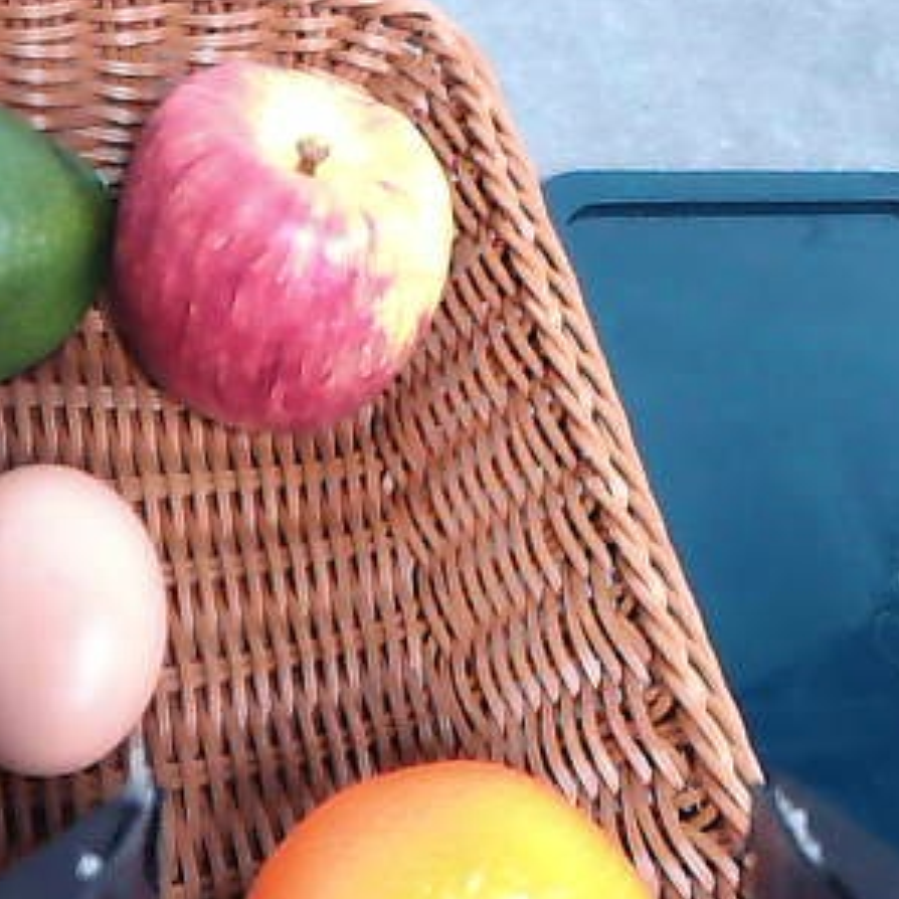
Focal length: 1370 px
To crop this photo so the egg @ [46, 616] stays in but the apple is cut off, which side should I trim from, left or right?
right
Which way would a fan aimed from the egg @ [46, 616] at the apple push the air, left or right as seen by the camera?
right
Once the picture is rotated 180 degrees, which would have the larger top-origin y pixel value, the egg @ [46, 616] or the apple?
the apple
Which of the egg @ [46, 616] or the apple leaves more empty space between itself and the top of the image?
the egg
